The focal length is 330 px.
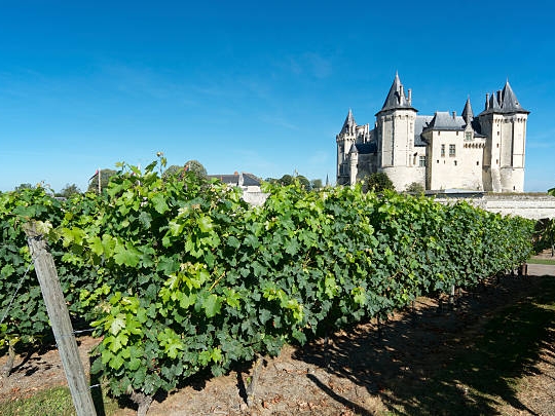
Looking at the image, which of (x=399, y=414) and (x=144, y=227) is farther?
(x=399, y=414)

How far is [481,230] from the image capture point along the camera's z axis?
399 inches

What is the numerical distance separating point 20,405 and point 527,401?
6.63 m

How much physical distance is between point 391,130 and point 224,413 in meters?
55.8

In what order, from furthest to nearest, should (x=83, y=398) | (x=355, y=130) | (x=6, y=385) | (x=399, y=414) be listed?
(x=355, y=130), (x=6, y=385), (x=399, y=414), (x=83, y=398)

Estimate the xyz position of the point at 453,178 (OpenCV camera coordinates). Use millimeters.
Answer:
(30030, -5074, 57564)

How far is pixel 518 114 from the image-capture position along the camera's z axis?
55009 mm

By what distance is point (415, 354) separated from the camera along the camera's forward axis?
240 inches

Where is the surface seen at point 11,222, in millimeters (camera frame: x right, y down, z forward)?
(-4068, 221, 4972)

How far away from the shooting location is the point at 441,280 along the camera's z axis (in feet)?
27.9

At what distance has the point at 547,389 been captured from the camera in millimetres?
4649

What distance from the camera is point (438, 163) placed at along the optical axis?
56254 mm

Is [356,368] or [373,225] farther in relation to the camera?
[373,225]

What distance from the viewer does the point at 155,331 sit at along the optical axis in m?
3.54

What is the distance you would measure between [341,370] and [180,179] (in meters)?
3.92

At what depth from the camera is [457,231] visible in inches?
363

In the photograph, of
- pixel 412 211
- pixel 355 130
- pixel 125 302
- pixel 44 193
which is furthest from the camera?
pixel 355 130

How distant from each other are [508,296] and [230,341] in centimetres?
1153

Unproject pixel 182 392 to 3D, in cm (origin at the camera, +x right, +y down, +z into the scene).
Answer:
(-130, 252, 450)

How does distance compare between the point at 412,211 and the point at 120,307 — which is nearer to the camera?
the point at 120,307

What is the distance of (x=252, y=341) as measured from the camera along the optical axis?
426cm

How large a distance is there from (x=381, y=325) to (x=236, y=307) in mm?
4791

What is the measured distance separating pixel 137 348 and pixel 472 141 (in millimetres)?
64692
